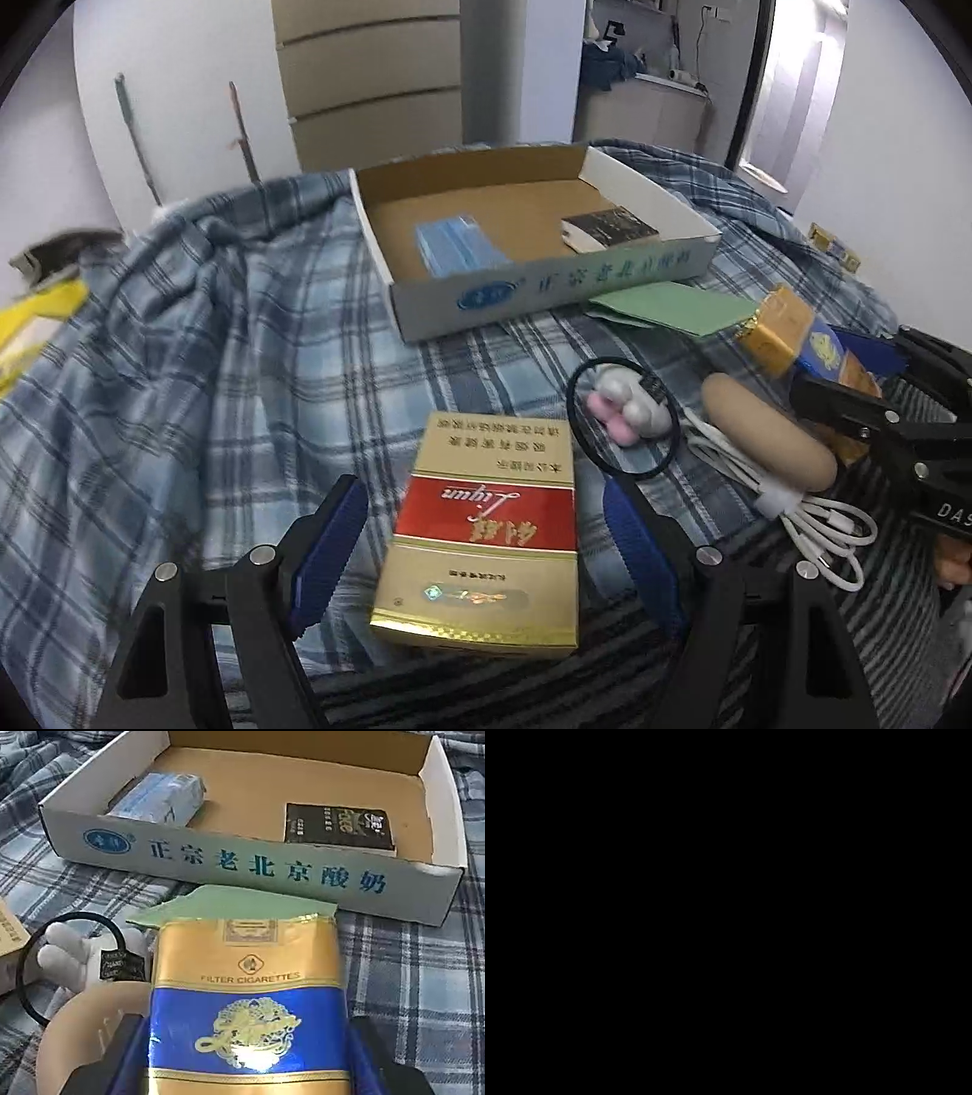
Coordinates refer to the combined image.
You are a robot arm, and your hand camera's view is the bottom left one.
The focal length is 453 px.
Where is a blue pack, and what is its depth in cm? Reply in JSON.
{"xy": [161, 797], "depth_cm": 27.0}
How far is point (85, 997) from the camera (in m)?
0.139
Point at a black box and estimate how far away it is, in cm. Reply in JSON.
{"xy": [339, 824], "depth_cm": 25.5}
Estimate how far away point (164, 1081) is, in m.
0.096
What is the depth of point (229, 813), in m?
0.306
